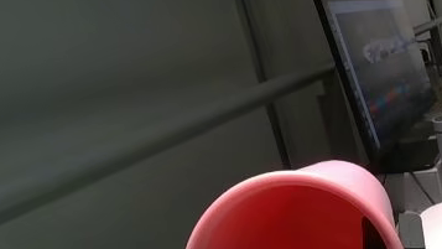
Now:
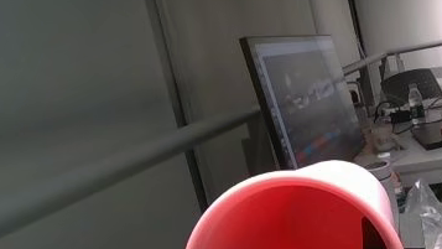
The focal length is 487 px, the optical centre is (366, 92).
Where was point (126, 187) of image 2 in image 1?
[217, 138]
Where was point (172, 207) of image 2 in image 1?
[257, 157]
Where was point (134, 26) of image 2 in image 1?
out of view
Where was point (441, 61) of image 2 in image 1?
out of view
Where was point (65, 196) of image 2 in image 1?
[168, 138]
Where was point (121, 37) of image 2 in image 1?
[206, 2]
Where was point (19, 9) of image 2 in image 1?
out of view
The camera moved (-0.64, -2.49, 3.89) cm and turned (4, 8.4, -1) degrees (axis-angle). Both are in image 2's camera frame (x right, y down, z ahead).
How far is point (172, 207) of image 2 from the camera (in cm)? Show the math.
Match in image 1: (257, 157)
Lens distortion: small
Corrected for the turn = (257, 157) rotated by (-4, -8.4, 1) degrees = (176, 193)
Parallax in y = 193 - 207 = -14 px
Pixels from centre = 193 - 92 = 101 px
Depth = (focal length × move down - pixels from centre × move ahead) / parallax = (487 × (-2.49) - 101 × 3.89) / (-14) = (-1212.63 - 392.89) / (-14) = -1605.52 / (-14) = 114.7 cm
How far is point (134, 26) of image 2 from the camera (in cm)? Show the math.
Match in image 1: out of view, so can't triangulate
Estimated depth ≈ 113.2 cm
